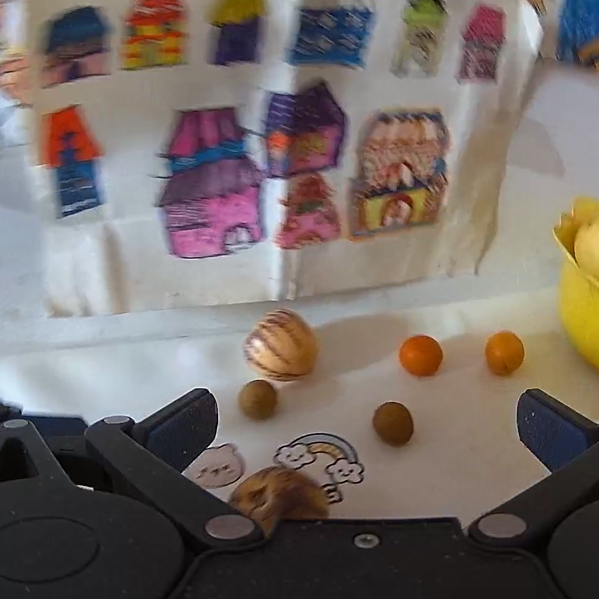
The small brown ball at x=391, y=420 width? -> 2.5 centimeters
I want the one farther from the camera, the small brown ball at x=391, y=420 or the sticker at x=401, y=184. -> the sticker
